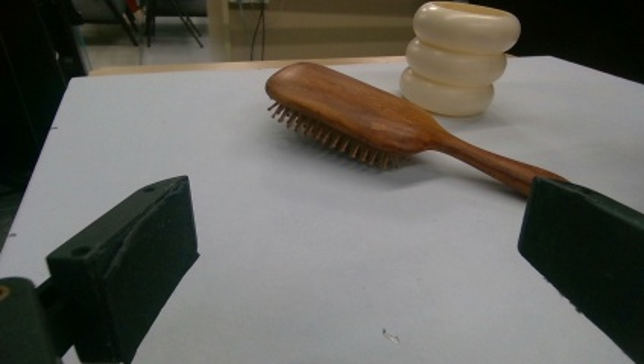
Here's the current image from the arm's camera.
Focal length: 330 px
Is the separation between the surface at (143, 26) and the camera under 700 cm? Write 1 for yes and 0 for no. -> 1
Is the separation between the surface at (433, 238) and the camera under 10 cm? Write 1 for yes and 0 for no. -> 0
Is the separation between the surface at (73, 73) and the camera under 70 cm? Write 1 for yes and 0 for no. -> 0
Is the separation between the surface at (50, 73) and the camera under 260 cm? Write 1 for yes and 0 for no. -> 1
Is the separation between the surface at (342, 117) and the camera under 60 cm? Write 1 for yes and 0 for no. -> 1
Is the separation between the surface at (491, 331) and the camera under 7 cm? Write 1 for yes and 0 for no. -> 0
